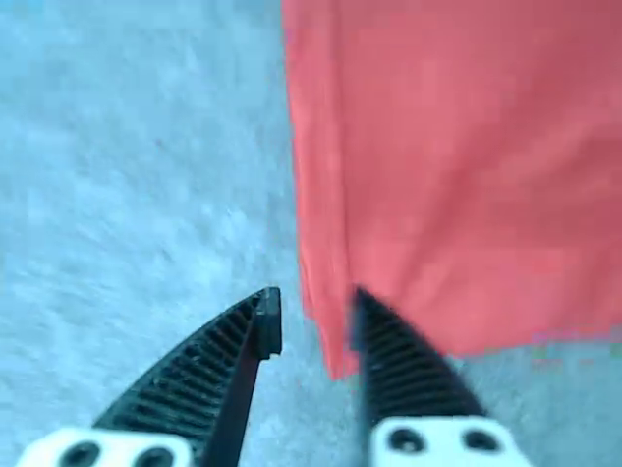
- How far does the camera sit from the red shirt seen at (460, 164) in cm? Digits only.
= 16.9
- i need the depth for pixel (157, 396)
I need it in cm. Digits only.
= 8.6
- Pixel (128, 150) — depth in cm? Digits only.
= 16.5
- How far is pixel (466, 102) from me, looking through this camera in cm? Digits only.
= 16.2
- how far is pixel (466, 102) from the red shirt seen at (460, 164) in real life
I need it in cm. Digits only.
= 2.2
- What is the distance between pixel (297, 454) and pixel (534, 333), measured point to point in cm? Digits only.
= 11.7
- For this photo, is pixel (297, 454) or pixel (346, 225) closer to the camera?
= pixel (346, 225)
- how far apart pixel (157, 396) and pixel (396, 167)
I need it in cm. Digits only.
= 11.7
